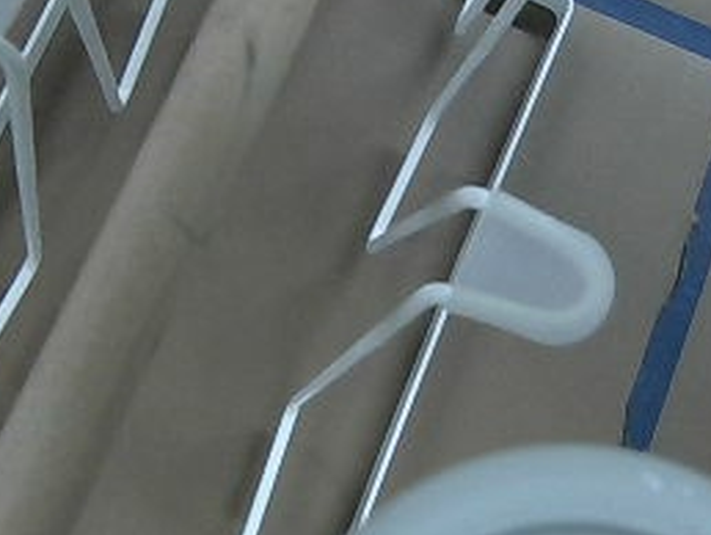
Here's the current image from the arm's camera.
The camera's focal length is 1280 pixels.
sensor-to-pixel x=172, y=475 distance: 34 cm
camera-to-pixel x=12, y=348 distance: 34 cm
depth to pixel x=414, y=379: 35 cm
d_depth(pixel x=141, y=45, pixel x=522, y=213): 16 cm
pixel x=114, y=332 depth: 17 cm
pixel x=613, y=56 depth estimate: 37 cm
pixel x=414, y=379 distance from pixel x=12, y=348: 11 cm
